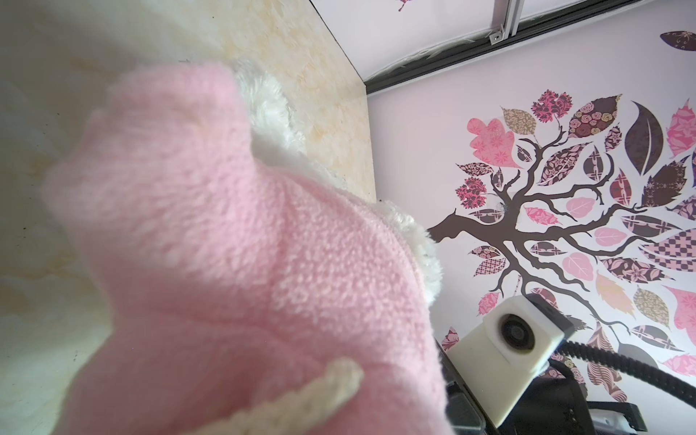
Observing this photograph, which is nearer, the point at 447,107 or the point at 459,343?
the point at 459,343

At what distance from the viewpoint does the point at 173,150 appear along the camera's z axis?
0.051 meters

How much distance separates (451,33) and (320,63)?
1.476 ft

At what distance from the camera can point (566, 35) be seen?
0.646m

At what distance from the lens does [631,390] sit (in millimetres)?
546

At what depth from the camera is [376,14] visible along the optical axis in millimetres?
616

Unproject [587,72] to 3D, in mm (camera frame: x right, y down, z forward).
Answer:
(603, -321, 621)

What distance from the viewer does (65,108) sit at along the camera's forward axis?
15.9 cm

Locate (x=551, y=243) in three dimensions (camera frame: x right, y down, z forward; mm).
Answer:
(510, 88, 623)

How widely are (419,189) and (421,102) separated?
0.265m

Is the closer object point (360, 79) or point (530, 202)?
point (530, 202)

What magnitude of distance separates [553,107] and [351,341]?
834mm

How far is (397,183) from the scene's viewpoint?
31.46 inches

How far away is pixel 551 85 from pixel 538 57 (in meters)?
0.082

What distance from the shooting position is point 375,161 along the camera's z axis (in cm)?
83.7

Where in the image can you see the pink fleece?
(225, 263)

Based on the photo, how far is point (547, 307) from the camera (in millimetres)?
161

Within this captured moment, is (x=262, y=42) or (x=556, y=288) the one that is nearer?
(x=262, y=42)
